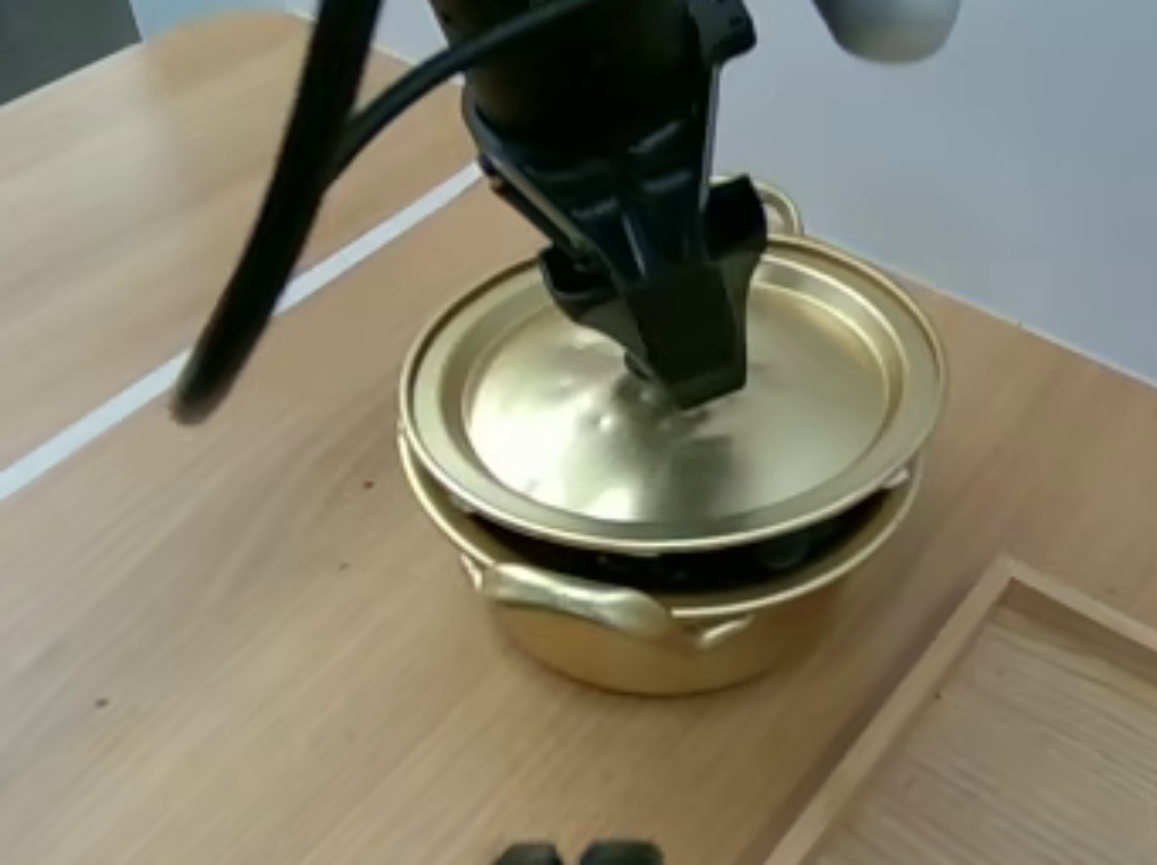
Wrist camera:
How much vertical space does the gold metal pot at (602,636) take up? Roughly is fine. I'd say 0.07 m.
